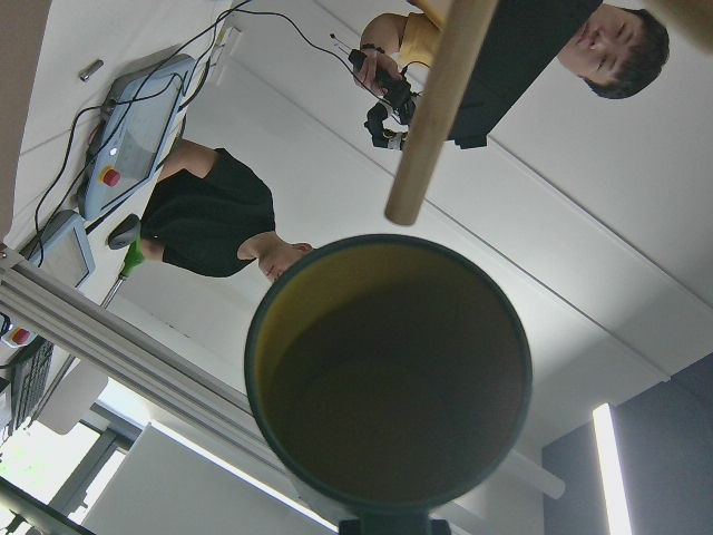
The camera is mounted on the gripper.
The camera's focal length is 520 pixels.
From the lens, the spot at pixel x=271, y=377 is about 7.1 inches away.
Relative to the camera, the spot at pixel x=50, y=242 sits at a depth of 33.6 inches.
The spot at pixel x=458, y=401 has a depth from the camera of 7.8 inches.
